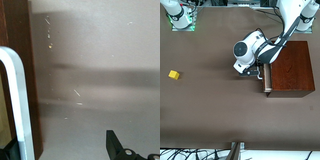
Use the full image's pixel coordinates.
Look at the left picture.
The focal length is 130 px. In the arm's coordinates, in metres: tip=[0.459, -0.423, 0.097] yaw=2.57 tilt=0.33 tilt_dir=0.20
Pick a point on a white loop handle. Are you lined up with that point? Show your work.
White loop handle: pixel (17, 98)
Where the gripper would land: (83, 98)
Error right in the picture: about -0.031 m
Error up in the picture: about 0.063 m
Picture right, in the arm's axes = (cos(yaw), sin(yaw)) = (cos(2.57), sin(2.57)) = (-0.841, 0.541)
Picture up, in the arm's axes = (-sin(yaw), cos(yaw)) = (-0.541, -0.841)
Move = error right * picture right + error up * picture up = -0.031 * (-0.841, 0.541) + 0.063 * (-0.541, -0.841) = (-0.008, -0.070) m
Goal = tip + move = (0.459, -0.423) + (-0.008, -0.070) = (0.451, -0.493) m
Length of the move = sqrt((-0.008)^2 + (-0.070)^2) = 0.070 m
Lined up (within 0.02 m)? 0.070 >= 0.02, so no
